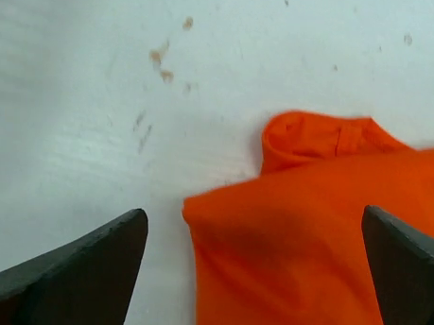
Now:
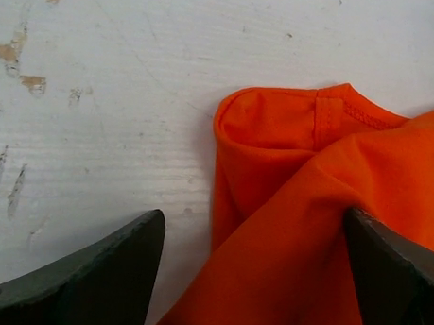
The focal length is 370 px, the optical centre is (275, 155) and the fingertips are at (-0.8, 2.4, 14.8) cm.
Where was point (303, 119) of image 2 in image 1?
[329, 138]
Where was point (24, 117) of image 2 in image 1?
[157, 96]
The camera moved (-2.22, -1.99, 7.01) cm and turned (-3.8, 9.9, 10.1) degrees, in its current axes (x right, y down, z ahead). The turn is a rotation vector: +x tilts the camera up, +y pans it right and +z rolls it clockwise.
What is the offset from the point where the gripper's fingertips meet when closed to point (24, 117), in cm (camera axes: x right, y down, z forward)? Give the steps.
Same point in image 1: (157, 96)
Lens distortion: small
Without the rotation = (157, 96) rotated by (3.8, -9.9, -10.1) degrees = (68, 95)
Disparity in x = 68 - 24 = 44 px
Pixels from centre = 68 - 275 = -207 px
Depth = (focal length * move right - pixels from centre * move ahead) / disparity = (370 * (-2.22) - (-207) * 7.01) / 44 = (-821.4 - (-1451.07)) / 44 = 629.67 / 44 = 14.3 cm
Right of the camera: about -9.9 cm
Down from the camera: about -1.5 cm
Offset = (right, down, depth) - fingertips = (-9.9, -1.5, 14.3) - (-0.8, 2.4, 14.8) = (-9.1, -3.9, -0.5) cm
Is that point where the fingertips would close? no
